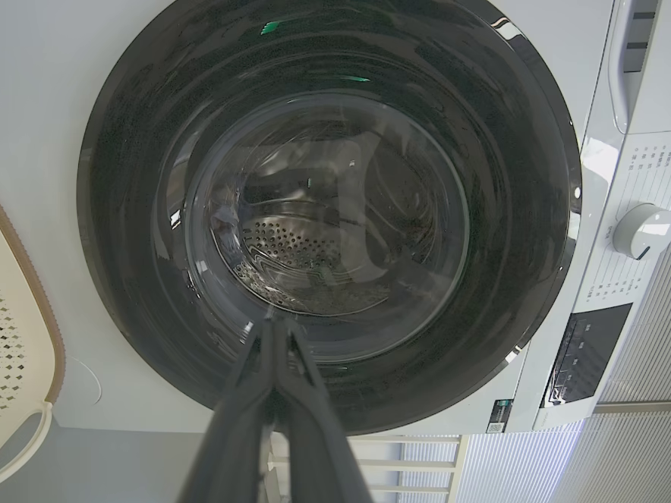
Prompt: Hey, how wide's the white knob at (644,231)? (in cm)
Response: 5

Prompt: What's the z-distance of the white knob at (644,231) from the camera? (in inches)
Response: 13

